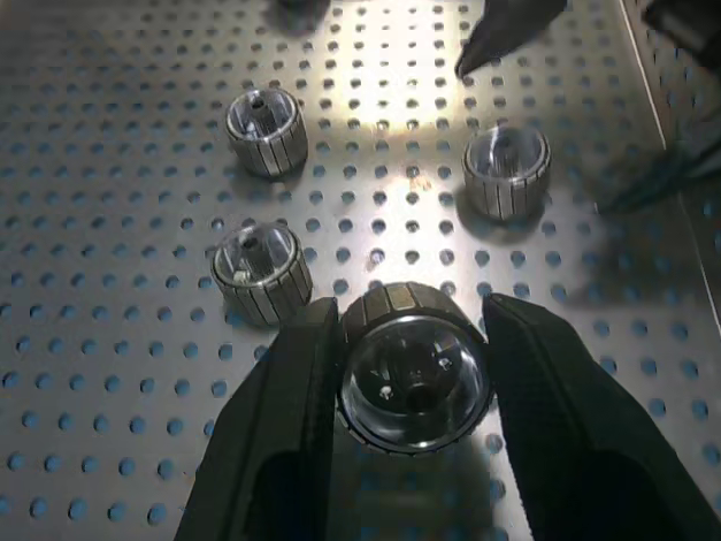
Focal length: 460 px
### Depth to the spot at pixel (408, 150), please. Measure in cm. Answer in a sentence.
The range from the camera to the spot at pixel (408, 150) is 22 cm.

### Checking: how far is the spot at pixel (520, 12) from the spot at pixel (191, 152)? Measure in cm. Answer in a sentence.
The estimated distance from the spot at pixel (191, 152) to the spot at pixel (520, 12) is 16 cm.

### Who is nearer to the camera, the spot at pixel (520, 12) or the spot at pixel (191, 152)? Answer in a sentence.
Of the spot at pixel (191, 152) and the spot at pixel (520, 12), the one nearer the lens is the spot at pixel (520, 12).

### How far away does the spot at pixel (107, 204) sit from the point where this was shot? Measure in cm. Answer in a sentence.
The camera sees the spot at pixel (107, 204) at a depth of 22 cm.

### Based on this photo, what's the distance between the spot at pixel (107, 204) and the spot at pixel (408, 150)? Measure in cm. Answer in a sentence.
Going straight from the spot at pixel (107, 204) to the spot at pixel (408, 150) covers 15 cm.

